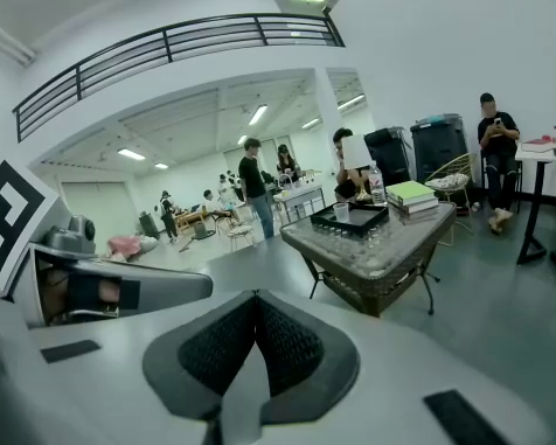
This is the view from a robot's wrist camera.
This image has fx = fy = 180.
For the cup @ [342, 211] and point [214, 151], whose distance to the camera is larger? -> Point [214, 151]
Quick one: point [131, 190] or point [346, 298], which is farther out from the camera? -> Point [131, 190]
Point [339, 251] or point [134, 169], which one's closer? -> Point [339, 251]
